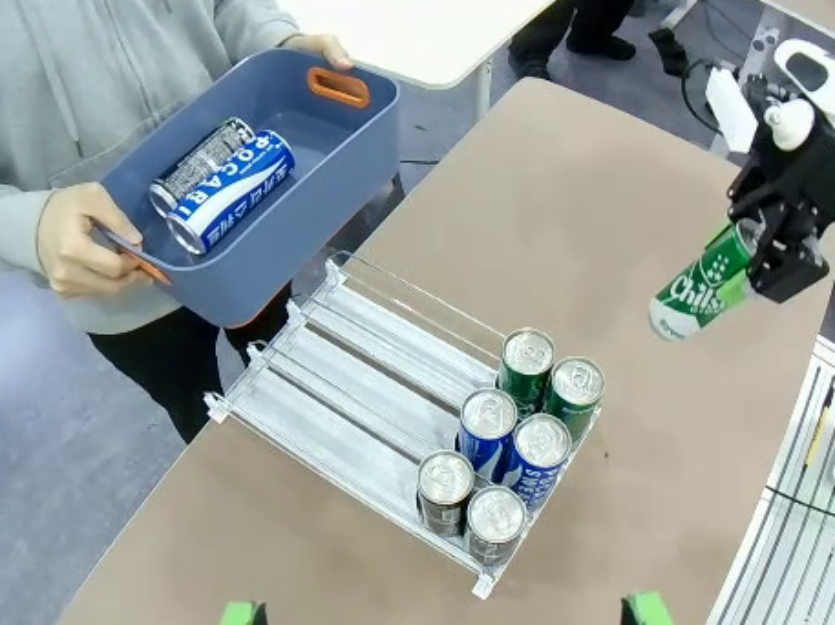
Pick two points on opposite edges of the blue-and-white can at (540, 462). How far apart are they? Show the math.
Physical size ≈ 4.7 cm
Edges: (512, 448), (559, 472)
Apparent size = √((559 - 512)² + (472 - 448)²) = 53 px
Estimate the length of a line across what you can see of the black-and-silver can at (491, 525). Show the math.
Physical size ≈ 5.0 cm
Edges: (468, 525), (525, 525)
Apparent size = 525 - 468 = 57 px
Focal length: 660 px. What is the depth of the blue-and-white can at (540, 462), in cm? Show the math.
Depth = focal length × physical size / apparent size = 660 × 4.7 / 53 = 58.5 cm
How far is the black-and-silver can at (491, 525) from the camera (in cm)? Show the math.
Depth = focal length × physical size / apparent size = 660 × 5.0 / 57 = 57.9 cm
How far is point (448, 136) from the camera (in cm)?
224.4
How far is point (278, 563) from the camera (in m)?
0.67
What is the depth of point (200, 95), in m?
0.57
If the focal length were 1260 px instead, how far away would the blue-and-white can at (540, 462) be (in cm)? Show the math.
Depth = focal length × physical size / apparent size = 1260 × 4.7 / 53 = 111.7 cm
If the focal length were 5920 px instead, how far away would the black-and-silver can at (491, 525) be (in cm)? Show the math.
Depth = focal length × physical size / apparent size = 5920 × 5.0 / 57 = 519.3 cm
